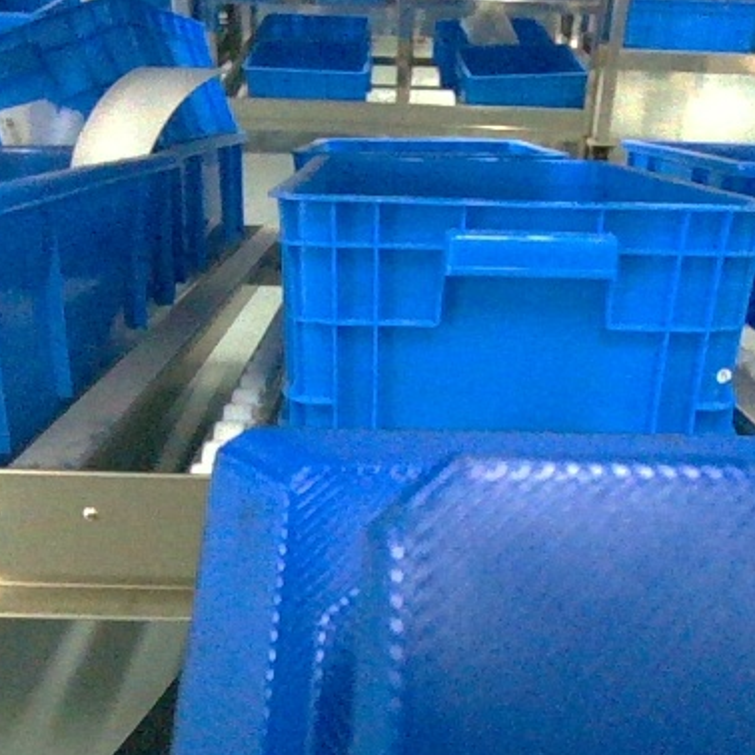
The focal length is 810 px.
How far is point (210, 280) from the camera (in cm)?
93.0
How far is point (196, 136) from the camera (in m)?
0.975
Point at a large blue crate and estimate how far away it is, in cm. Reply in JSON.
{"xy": [468, 290], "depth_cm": 49.9}
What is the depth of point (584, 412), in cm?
53.6
